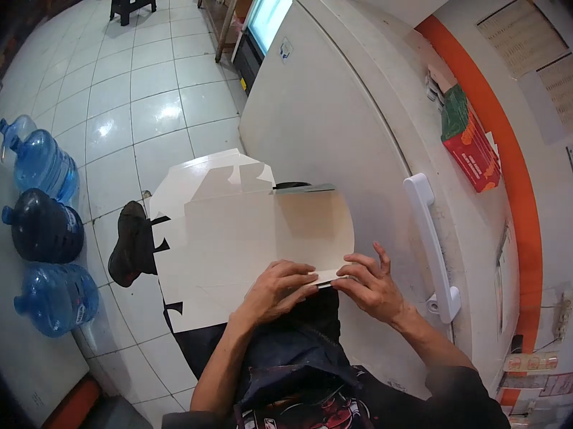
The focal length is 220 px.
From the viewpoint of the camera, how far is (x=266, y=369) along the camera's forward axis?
25.2cm

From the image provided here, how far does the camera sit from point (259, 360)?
12.95 inches

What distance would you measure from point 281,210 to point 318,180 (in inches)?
8.03

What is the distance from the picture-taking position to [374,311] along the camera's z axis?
30.7 cm

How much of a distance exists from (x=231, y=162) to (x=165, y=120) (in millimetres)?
842

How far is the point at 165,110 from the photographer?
0.951 m

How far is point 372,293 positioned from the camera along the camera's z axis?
30.6 centimetres

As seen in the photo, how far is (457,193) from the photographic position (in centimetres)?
31.6

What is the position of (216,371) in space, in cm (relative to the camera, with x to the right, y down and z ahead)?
(-11.9, 25.7, 27.9)

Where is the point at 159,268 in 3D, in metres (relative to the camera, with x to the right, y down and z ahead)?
(-0.261, 0.109, 0.388)

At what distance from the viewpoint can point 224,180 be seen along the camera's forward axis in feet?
1.331

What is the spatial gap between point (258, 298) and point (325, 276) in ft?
0.420

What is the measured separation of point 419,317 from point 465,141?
0.336 meters

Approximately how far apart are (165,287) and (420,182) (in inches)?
20.14

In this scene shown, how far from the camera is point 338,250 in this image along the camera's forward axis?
425mm

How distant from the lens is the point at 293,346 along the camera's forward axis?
0.348 meters

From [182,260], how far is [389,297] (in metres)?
0.384

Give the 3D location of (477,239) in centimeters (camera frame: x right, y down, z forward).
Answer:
(38.9, 5.3, 32.1)
